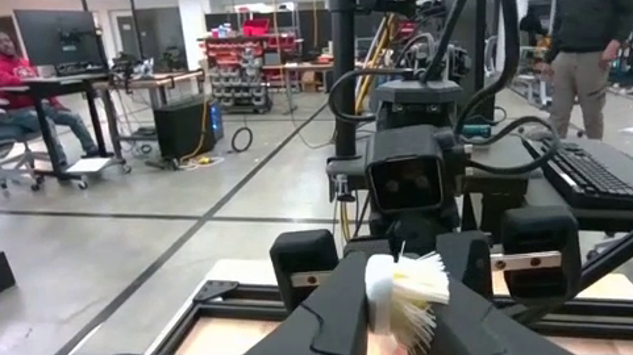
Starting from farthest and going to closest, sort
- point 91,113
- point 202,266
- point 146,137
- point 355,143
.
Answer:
1. point 146,137
2. point 91,113
3. point 202,266
4. point 355,143

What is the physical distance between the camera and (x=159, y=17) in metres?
5.441

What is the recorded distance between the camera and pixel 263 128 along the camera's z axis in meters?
5.735

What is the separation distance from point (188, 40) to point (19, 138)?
94.34 inches

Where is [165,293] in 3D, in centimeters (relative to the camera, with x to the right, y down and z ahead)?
(-79.8, 61.8, 228.3)

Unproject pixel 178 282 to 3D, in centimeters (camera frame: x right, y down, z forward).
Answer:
(-76.2, 58.1, 238.8)

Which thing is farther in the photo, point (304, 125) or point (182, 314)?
point (304, 125)

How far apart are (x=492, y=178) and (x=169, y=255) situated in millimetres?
2274

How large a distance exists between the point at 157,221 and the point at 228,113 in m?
3.160

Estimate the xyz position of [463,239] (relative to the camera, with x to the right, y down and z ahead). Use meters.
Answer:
(0.083, 0.035, 0.234)

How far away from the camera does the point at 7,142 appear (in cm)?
382.1

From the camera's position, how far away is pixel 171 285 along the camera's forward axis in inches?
92.47

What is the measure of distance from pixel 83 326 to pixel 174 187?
1896mm

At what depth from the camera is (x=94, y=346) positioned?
6.305 feet

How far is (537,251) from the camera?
0.778ft

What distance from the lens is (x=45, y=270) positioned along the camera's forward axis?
2599mm

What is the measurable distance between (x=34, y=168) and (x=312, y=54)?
3.444m

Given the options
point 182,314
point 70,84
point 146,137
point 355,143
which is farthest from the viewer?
point 146,137

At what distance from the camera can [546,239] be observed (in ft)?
0.765

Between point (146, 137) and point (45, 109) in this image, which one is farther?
point (146, 137)

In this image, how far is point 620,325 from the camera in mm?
574

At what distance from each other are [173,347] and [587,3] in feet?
10.892

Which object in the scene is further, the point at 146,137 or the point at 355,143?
the point at 146,137
